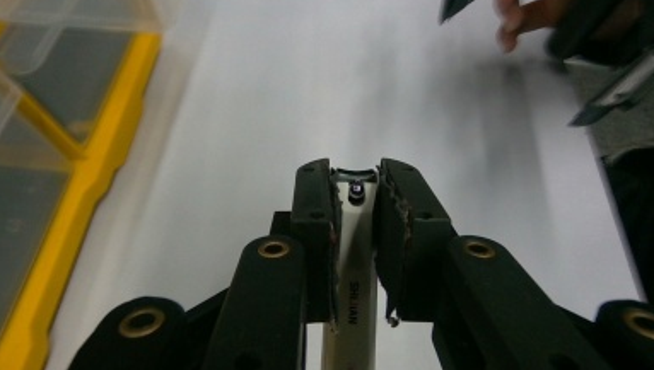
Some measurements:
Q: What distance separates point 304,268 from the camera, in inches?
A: 2.7 in
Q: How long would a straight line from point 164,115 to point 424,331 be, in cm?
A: 22.9 cm
